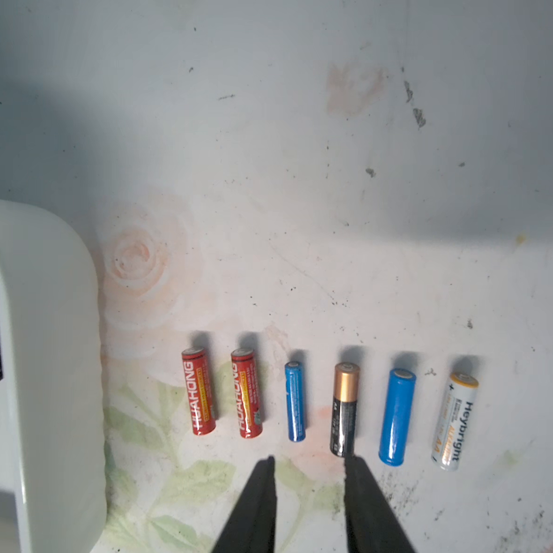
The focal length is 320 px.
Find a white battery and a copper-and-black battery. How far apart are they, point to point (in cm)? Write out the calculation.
White battery: pixel (461, 389), depth: about 16.2 cm
Copper-and-black battery: pixel (346, 369), depth: about 17.1 cm
Gap across the image: about 5.8 cm
Depth gap = 17.1 - 16.2 = 0.9 cm
Distance = sqrt(gap across the image^2 + depth gap^2) = sqrt(5.8^2 + 0.9^2) = 5.9 cm
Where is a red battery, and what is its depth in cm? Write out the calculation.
Pixel: (202, 412)
Opposite edges: (193, 347), (205, 434)
Size in the image = sqrt((205 - 193)^2 + (434 - 347)^2) = 88 px
True size: about 5.0 cm
Depth = focal length * true size / size in the image = 320 * 5.0 / 88 = 18.2 cm
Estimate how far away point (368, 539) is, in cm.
6.3
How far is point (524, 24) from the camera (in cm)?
14.3
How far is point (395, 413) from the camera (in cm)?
17.0
